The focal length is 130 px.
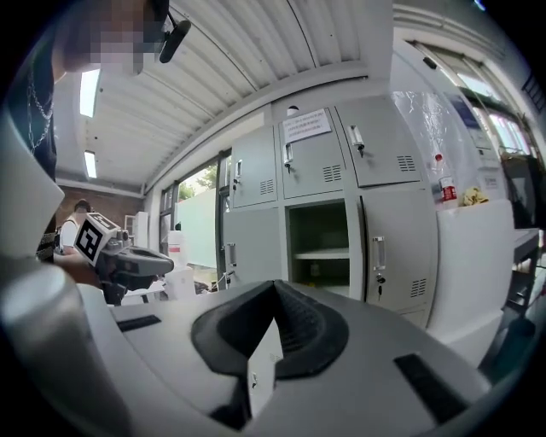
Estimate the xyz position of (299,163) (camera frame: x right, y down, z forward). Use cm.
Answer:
(10.6, -23.6, 52.7)

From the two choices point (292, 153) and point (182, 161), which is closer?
point (292, 153)

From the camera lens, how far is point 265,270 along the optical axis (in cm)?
53.3

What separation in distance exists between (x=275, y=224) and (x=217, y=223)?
143.2cm

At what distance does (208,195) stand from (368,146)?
2.208 metres

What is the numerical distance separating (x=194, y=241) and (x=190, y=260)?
0.428m

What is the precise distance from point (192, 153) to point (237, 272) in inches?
89.74

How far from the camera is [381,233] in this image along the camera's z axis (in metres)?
0.347

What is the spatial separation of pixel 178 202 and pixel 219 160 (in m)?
1.661

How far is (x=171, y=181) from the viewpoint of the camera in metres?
2.733

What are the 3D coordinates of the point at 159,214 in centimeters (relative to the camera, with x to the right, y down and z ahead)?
(-332.2, -9.8, 302.0)

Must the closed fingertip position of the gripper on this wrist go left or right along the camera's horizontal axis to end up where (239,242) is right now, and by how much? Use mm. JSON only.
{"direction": "left", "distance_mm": 152}

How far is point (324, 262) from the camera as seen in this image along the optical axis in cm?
77.8

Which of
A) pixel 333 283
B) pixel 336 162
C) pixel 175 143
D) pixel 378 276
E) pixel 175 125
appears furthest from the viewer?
pixel 175 143

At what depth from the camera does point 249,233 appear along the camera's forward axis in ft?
1.849

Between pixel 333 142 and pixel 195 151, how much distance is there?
7.300ft

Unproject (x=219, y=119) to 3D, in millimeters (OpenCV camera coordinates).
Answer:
(-742, -1333, 1424)

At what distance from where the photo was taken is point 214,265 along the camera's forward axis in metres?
1.840

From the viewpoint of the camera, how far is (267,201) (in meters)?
0.581

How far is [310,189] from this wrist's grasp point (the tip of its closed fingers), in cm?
44.9

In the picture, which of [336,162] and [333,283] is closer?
[336,162]

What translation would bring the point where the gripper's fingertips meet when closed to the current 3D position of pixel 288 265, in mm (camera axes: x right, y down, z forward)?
(67, 146, 409)

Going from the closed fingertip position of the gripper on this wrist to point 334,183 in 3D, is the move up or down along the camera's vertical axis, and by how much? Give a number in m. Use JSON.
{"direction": "up", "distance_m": 0.182}

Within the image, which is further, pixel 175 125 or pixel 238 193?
pixel 175 125

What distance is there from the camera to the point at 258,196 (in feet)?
1.989

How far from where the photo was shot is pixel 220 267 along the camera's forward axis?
5.475 ft

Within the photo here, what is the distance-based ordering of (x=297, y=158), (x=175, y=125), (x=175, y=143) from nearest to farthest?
(x=297, y=158), (x=175, y=125), (x=175, y=143)
